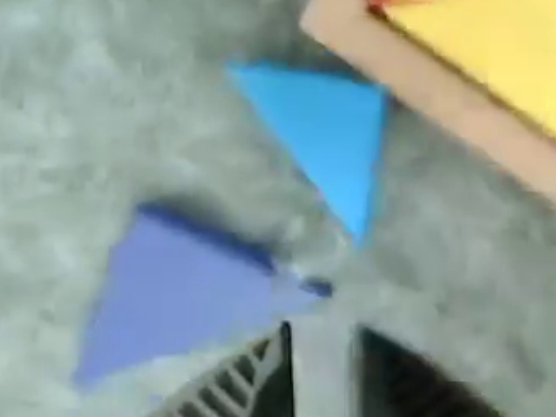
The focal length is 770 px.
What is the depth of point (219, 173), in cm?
17.4
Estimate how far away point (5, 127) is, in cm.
17.5
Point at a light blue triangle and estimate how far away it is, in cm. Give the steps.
Pixel: (322, 136)
Edge pixels: (292, 156), (381, 89)
Apparent span = √((381 − 292)² + (156 − 89)²) = 111 px
Actual span ≈ 2.3 cm
Distance = focal length × actual span / apparent span = 770 × 2.3 / 111 = 16.0 cm
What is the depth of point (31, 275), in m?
0.184
